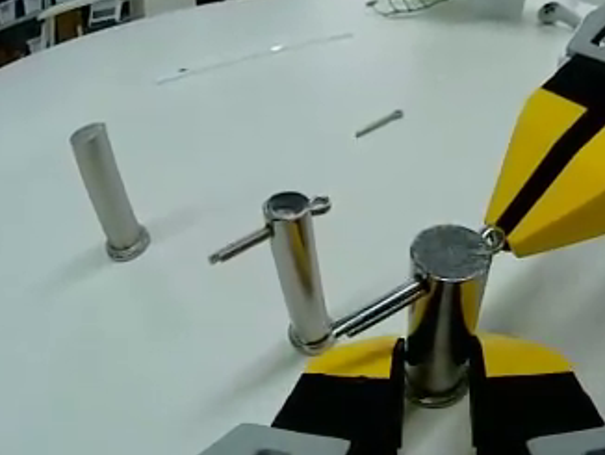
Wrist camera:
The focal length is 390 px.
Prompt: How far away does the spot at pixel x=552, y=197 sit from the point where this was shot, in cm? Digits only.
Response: 8.6

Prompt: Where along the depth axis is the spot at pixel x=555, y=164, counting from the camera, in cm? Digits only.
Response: 9.4

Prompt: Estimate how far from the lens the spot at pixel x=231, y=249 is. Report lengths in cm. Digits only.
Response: 10.7

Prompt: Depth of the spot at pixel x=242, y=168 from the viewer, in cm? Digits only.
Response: 25.1

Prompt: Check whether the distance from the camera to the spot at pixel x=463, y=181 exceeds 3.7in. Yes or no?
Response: yes

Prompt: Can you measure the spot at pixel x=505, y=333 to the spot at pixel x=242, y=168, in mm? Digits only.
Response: 182

